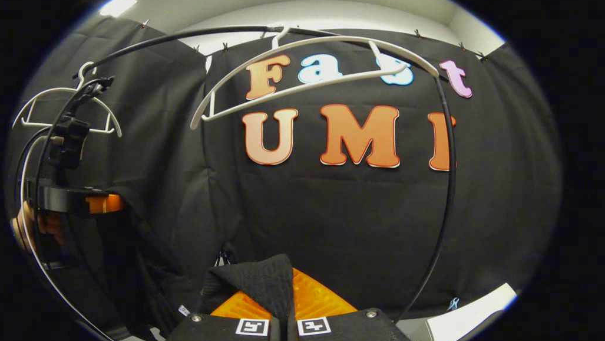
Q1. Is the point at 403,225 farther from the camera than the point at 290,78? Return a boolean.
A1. False

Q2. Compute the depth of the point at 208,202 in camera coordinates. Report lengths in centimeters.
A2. 97.8 cm.

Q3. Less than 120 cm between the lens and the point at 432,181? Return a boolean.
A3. True

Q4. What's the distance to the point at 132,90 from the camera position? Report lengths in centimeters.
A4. 59.7 cm.

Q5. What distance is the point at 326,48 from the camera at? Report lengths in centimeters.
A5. 83.8 cm.

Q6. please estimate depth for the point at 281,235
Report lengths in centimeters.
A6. 85.9 cm.

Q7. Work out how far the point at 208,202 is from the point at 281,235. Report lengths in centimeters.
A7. 49.0 cm.

